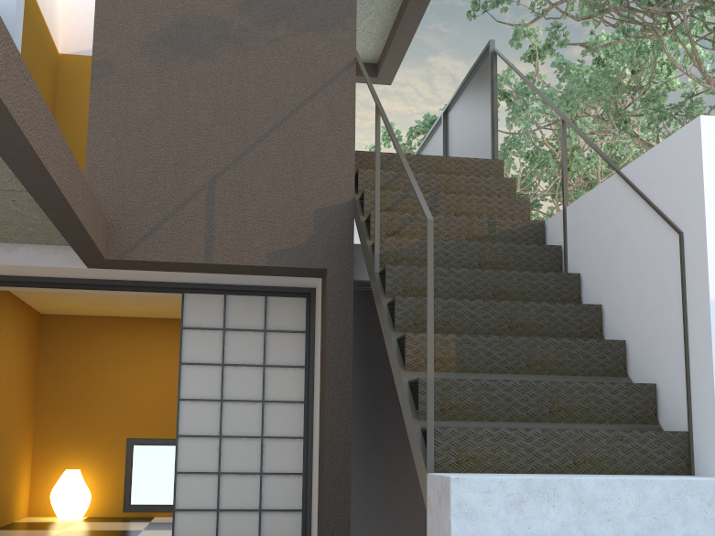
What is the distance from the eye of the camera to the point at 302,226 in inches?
211

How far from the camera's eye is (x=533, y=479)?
2.91m

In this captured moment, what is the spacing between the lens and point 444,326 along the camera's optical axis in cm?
411

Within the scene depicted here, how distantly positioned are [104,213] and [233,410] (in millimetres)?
1675

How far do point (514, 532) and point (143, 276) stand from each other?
356 centimetres

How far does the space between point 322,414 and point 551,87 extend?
6.18 meters

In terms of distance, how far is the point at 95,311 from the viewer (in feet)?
26.6

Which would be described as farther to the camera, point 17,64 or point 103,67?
point 103,67

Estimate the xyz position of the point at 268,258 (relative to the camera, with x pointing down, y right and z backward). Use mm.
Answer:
(-61, -579, -5269)

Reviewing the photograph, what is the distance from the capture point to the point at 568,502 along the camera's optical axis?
2.91 metres

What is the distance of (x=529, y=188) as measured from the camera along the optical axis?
1295cm

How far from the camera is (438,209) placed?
5281mm

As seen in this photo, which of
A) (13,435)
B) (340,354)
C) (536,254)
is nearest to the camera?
(536,254)

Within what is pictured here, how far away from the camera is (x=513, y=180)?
568cm

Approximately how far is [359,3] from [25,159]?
18.2 ft

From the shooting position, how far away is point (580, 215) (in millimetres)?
4632

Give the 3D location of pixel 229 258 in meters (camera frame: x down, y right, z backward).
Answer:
(-0.06, -0.83, -5.22)

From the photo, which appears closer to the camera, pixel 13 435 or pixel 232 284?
pixel 232 284

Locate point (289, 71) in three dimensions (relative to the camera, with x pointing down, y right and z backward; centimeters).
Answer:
(-132, -46, -556)

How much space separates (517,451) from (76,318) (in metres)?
6.23

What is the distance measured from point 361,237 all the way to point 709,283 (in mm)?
2257

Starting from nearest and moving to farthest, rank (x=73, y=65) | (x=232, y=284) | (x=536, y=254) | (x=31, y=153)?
1. (x=31, y=153)
2. (x=536, y=254)
3. (x=232, y=284)
4. (x=73, y=65)

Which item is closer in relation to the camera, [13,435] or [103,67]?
[103,67]
